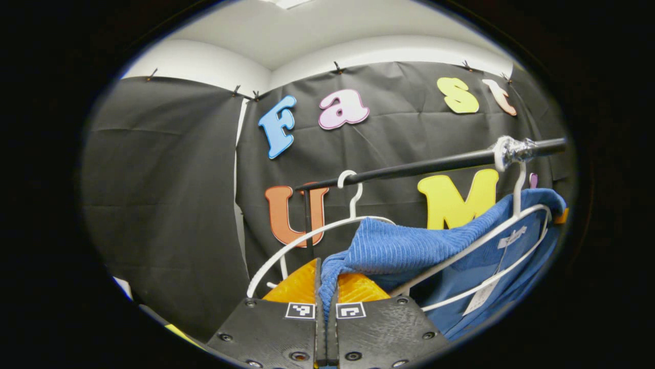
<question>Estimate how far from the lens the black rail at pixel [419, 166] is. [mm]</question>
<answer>162 mm.</answer>
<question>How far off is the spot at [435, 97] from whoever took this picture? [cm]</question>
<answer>45.1 cm.</answer>
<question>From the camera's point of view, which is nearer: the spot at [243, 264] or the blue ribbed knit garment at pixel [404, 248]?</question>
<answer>The blue ribbed knit garment at pixel [404, 248].</answer>
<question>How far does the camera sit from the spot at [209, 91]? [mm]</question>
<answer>572 mm.</answer>
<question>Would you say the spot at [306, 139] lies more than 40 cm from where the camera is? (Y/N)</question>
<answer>Y.</answer>
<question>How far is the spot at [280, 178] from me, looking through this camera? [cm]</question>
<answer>67.7 cm.</answer>
